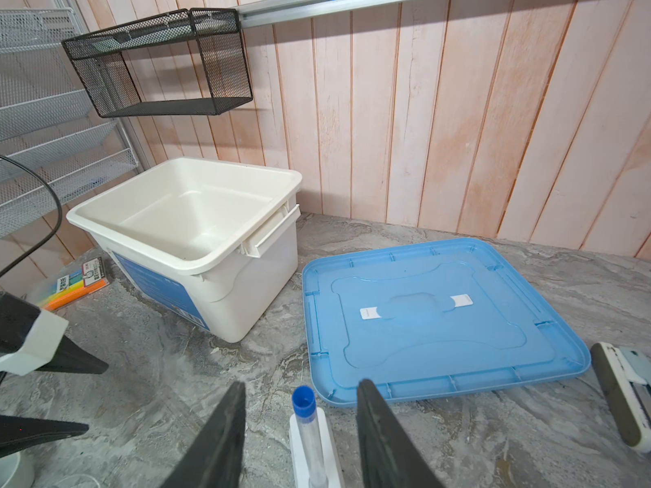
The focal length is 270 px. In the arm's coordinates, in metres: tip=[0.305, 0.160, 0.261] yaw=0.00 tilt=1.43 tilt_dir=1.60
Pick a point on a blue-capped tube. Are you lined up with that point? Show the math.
Blue-capped tube: pixel (304, 399)
Going straight down, the gripper lands: below the picture
Offset right in the picture ≈ -0.009 m
Offset up in the picture ≈ 0.044 m
Picture right, in the arm's axes = (cos(yaw), sin(yaw)) = (cos(0.00), sin(0.00)) = (1.000, 0.000)
Picture up, in the arm's axes = (-sin(yaw), cos(yaw)) = (0.000, 1.000)
Move = offset right × picture right + offset up × picture up = -0.009 × (1.000, 0.000) + 0.044 × (0.000, 1.000) = (-0.009, 0.044) m
New position = tip + move = (0.305, 0.160) + (-0.009, 0.044) = (0.296, 0.204) m
Distance to move = √((-0.009)² + 0.044²) = 0.045 m
Lined up (within 0.02 m)? 0.045 ≥ 0.02, so no
